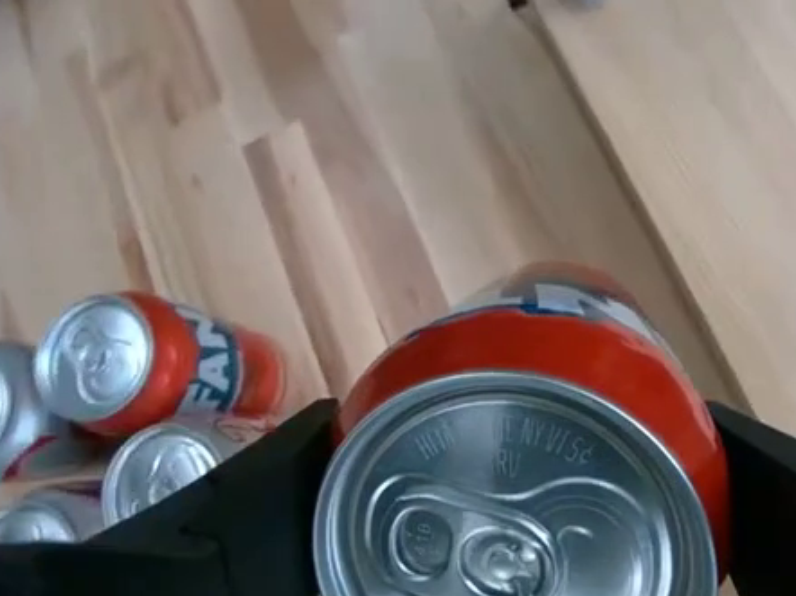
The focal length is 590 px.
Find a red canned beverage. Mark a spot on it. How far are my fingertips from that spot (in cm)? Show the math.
Where the fingertips would meet: pixel (531, 423), depth ≈ 10.9 cm
Red canned beverage: pixel (521, 515), depth ≈ 7.6 cm
Ahead = object depth - fingertip depth = 7.6 - 10.9 = -3.3 cm
Right of the fingertips ≈ -0.4 cm
Down from the fingertips ≈ 0.6 cm
Total distance = sqrt(ahead^2 + right^2 + down^2) = sqrt((-3.3)^2 + (-0.4)^2 + 0.6^2) = 3.4 cm
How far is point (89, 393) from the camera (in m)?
0.239
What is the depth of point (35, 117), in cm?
42.5
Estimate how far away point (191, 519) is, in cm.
6.3
